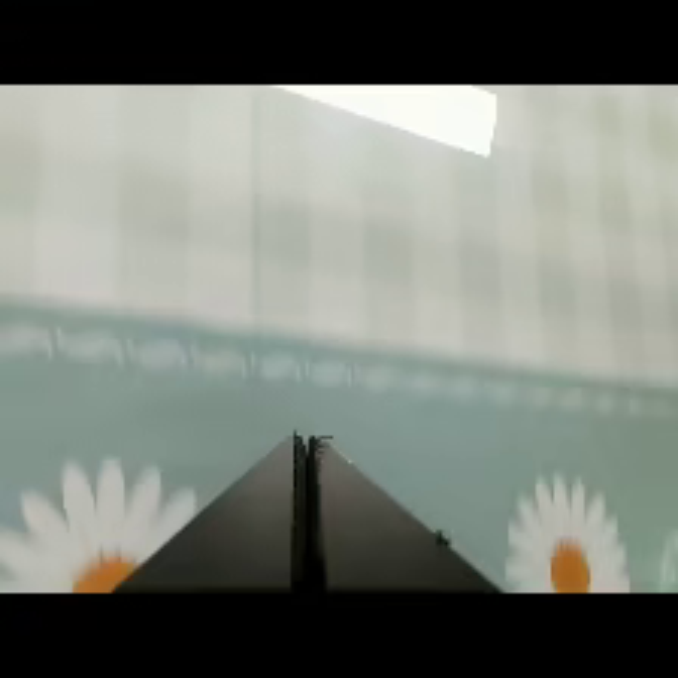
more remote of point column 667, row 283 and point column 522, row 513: point column 667, row 283
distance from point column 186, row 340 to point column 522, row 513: 25.0cm
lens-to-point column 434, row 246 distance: 48.6cm
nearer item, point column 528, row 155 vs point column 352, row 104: point column 352, row 104
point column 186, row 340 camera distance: 38.3cm
